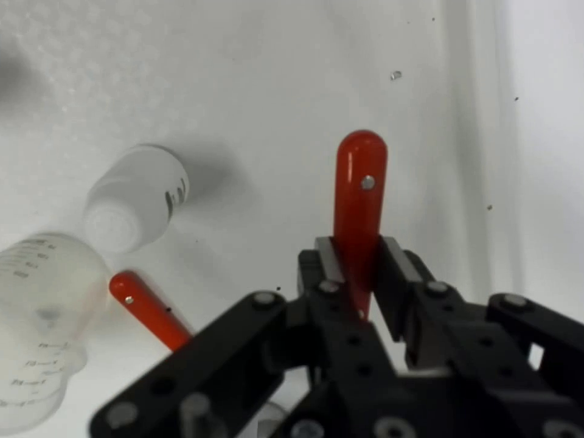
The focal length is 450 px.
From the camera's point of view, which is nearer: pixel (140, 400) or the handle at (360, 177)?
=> Pixel (140, 400).
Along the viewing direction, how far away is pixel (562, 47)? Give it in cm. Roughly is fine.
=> Around 25 cm.
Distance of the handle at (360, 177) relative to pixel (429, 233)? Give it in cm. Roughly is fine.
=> Around 15 cm.
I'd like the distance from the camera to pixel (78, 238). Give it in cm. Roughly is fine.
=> Around 27 cm.
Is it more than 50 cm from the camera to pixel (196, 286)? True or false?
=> False.
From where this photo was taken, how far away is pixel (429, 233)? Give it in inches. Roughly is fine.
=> Around 11 in.
